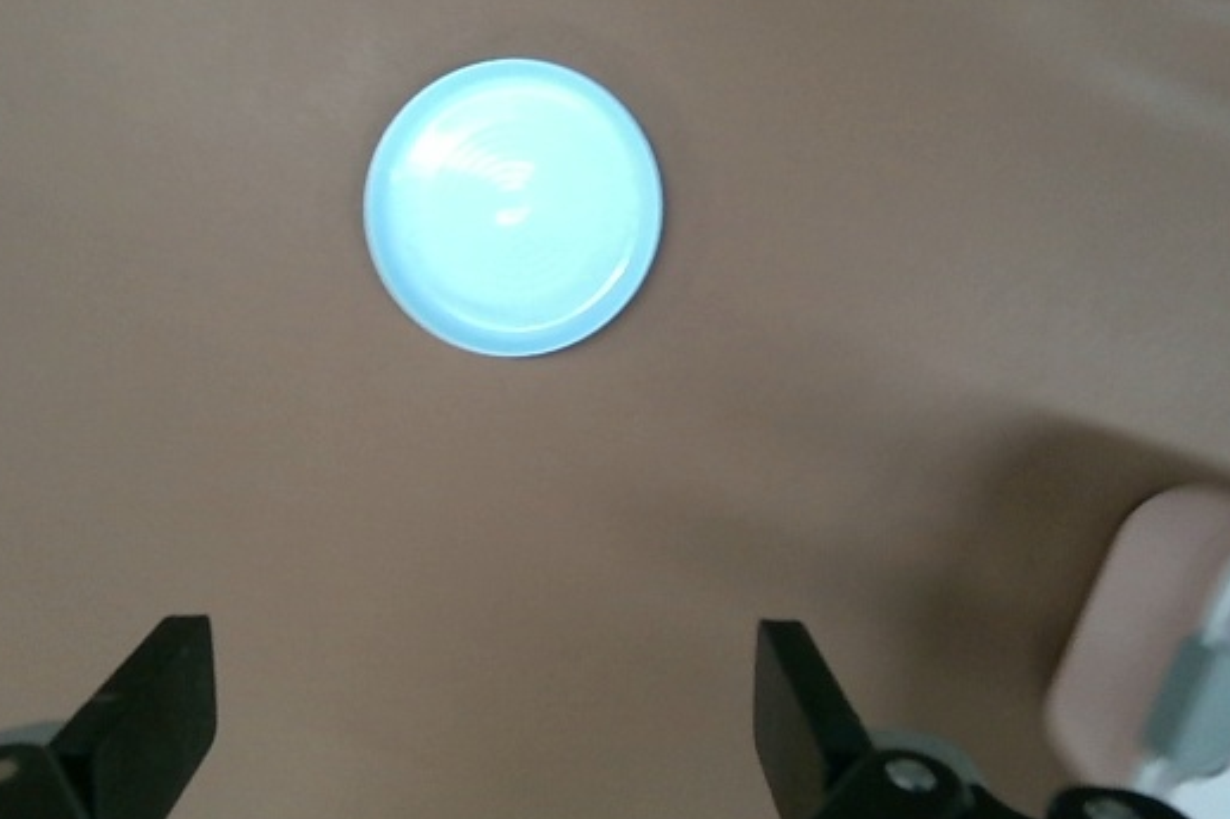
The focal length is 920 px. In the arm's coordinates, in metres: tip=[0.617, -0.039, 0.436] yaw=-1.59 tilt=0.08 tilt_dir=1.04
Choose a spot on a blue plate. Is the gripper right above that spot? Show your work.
Blue plate: at (514, 207)
Where the gripper would land: (574, 384)
Error right in the image ≈ -0.035 m
Error up in the image ≈ 0.115 m
Image right, in the arm's axes = (cos(yaw), sin(yaw)) = (cos(-1.59), sin(-1.59)) = (-0.019, -1.000)
Image up, in the arm's axes = (-sin(yaw), cos(yaw)) = (1.000, -0.019)
Move = error right · image right + error up · image up = -0.035 · (-0.019, -1.000) + 0.115 · (1.000, -0.019) = (0.116, 0.033) m
New position = tip + move = (0.617, -0.039) + (0.116, 0.033) = (0.733, -0.006) m
Distance to move = √(0.116² + 0.033²) = 0.121 m
Lined up (within 0.02 m)? 0.121 ≥ 0.02, so no
